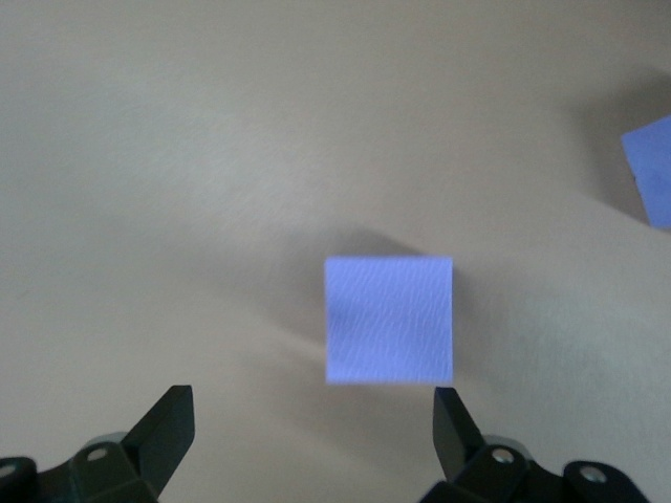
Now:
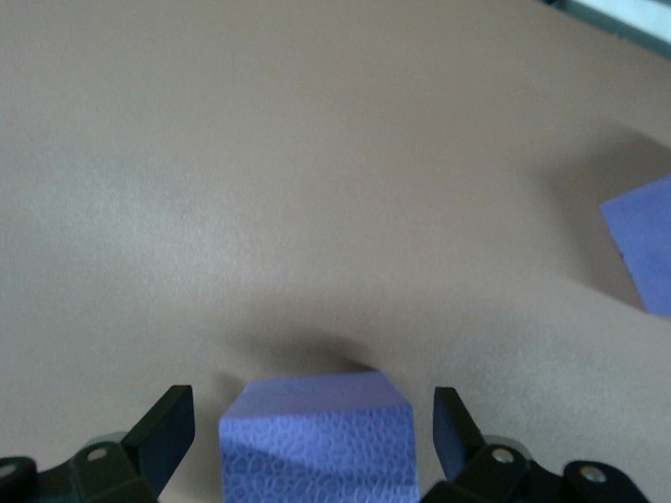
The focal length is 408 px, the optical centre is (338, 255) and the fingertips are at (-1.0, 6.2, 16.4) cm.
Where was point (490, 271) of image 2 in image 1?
[521, 187]
